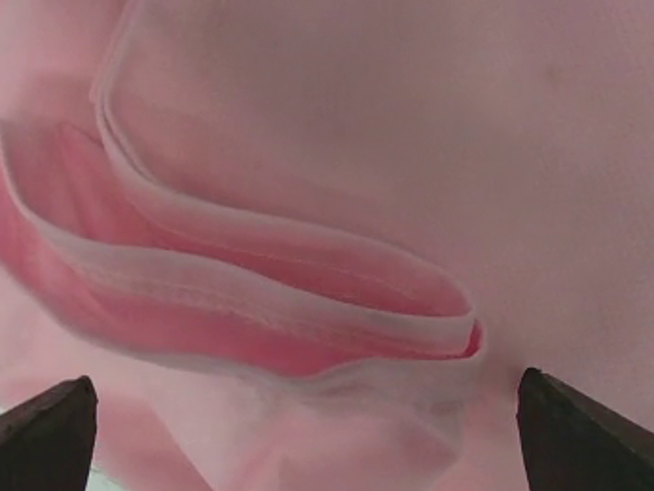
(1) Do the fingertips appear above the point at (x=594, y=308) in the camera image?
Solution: no
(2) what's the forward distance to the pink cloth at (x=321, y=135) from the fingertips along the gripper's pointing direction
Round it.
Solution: 5 cm
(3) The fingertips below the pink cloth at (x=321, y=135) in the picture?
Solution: yes
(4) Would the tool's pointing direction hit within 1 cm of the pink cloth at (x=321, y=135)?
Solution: no
